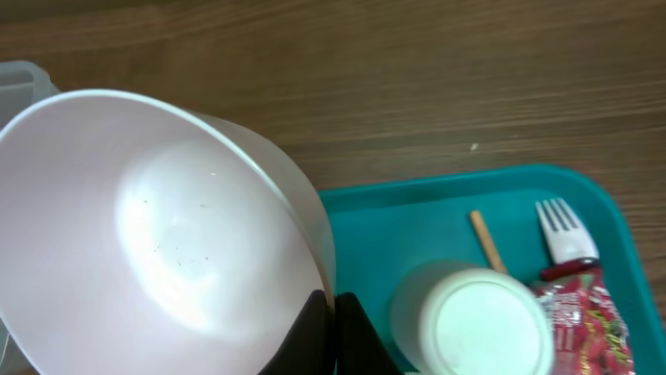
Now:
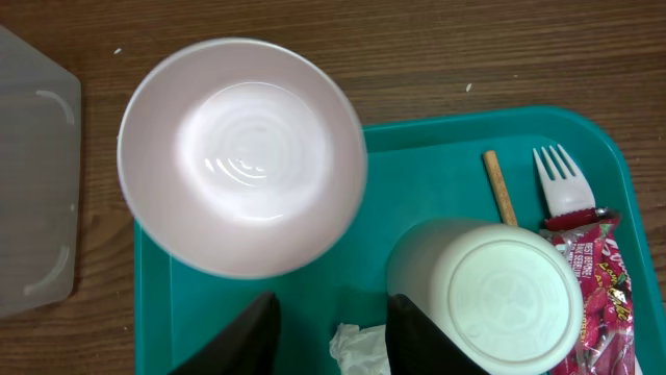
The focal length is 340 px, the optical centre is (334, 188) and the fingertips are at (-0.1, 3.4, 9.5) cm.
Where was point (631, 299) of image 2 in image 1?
[628, 344]
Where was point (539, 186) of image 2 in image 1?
[543, 237]
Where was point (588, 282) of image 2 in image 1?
[579, 330]
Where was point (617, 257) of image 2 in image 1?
[609, 304]
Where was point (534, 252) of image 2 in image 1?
[511, 295]
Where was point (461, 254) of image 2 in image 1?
[442, 295]
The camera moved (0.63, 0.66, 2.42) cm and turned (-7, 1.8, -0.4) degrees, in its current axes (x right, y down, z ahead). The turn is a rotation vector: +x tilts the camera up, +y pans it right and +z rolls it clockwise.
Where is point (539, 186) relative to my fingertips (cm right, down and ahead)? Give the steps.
Same point in image 1: (543, 237)
Lens distortion: small, but the shift is too small to rely on once the turn is undone
Depth ≈ 21.1 cm
Right of the camera ≈ 12.9 cm
Down from the camera ≈ -0.1 cm
Offset = (right, down, depth) − fingertips = (12.9, -0.1, 21.1) − (-0.1, 3.4, 9.5) = (13.0, -3.5, 11.6) cm
Would the fingertips close on that exact spot? no
